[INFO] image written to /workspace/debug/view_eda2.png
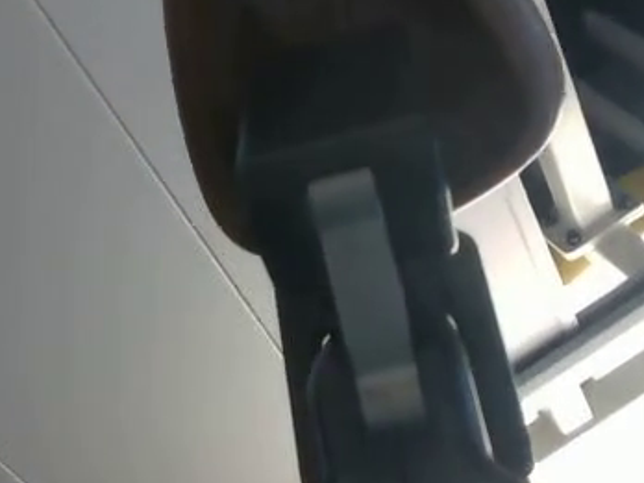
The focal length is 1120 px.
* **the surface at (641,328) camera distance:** 151.4 cm
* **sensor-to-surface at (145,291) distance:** 116.3 cm
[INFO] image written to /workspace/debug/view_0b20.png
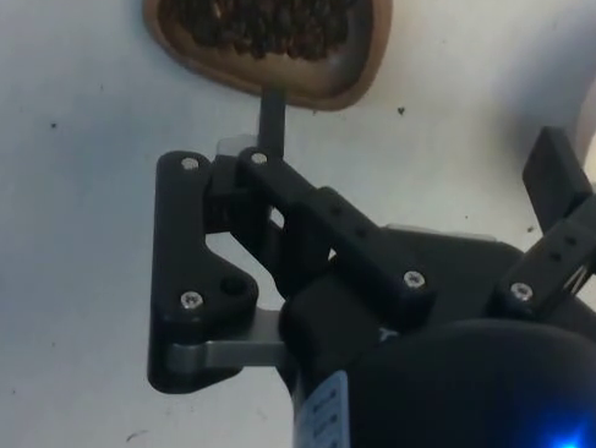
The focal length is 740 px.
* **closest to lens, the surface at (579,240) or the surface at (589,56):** the surface at (579,240)
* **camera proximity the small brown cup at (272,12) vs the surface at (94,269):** the small brown cup at (272,12)
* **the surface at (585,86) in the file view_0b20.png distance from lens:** 33.5 cm
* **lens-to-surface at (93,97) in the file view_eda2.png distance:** 102.0 cm
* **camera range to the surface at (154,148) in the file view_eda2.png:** 107.1 cm
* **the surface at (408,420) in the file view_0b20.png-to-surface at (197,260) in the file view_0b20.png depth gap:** 4.3 cm
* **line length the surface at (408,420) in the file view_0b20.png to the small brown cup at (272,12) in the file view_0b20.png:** 22.7 cm
